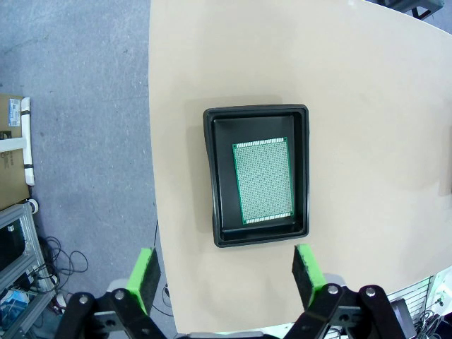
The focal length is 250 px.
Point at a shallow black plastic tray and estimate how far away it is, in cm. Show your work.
Position in the image: (241, 123)
Edge pixels: (255, 106), (263, 241)
Size in the image = √((263 - 255)² + (241 - 106)²) = 135 px
True size ≈ 18.6 cm
Distance from the camera = focal length × true size / size in the image = 250 × 18.6 / 135 = 34.4 cm
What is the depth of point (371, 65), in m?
0.351
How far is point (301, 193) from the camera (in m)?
0.351
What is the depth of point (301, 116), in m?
0.323
